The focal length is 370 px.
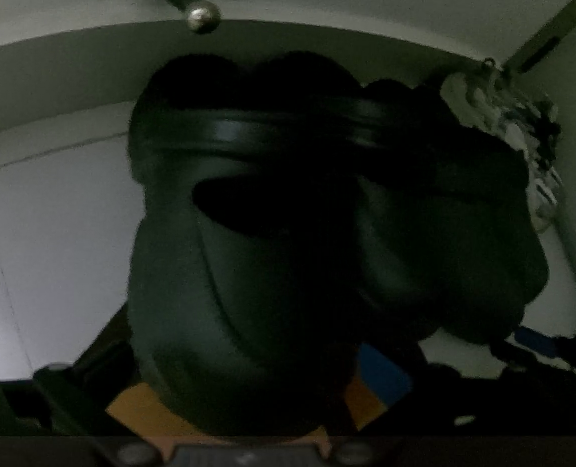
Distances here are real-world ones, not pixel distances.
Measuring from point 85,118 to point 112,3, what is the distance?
0.09 metres

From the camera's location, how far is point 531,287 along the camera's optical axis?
0.33 metres

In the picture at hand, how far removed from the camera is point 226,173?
0.16 metres

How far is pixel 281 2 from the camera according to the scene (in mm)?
258

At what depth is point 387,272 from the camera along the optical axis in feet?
0.71

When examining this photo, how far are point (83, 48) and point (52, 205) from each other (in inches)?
4.09

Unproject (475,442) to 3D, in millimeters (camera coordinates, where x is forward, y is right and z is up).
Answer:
(58, 39, -40)

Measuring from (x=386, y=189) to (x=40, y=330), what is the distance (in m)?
0.22

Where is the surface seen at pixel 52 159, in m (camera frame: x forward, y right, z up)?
(0.209, -0.156, 0.053)

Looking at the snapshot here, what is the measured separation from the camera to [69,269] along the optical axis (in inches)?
7.47

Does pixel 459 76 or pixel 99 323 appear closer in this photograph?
pixel 99 323

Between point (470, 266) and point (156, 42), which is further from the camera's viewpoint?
point (470, 266)

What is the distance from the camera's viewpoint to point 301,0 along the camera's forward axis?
0.27 m

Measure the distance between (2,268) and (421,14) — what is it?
1.468ft

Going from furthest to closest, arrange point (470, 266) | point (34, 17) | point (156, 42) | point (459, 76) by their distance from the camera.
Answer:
point (459, 76) > point (470, 266) > point (156, 42) > point (34, 17)

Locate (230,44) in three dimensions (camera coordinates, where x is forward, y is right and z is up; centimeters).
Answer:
(25.9, -4.1, 14.7)

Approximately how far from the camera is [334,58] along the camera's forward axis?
1.095 feet

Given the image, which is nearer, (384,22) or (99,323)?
(99,323)

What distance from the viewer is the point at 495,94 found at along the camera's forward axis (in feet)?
1.41

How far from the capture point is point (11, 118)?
0.20 metres

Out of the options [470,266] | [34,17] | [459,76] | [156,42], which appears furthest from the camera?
[459,76]

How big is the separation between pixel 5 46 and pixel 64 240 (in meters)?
0.13

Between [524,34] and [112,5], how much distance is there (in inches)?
23.61
